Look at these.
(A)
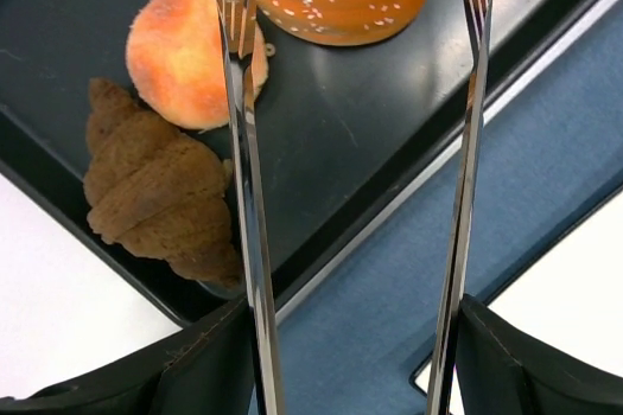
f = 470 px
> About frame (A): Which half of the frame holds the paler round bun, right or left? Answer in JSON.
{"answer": "left"}
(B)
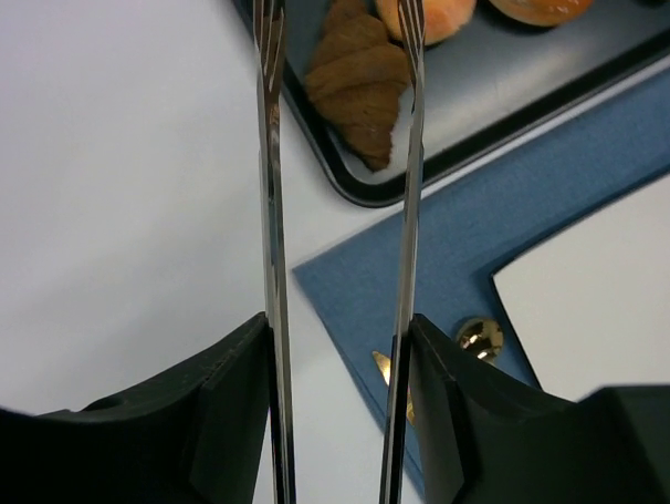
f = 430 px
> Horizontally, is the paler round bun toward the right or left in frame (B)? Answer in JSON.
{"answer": "right"}
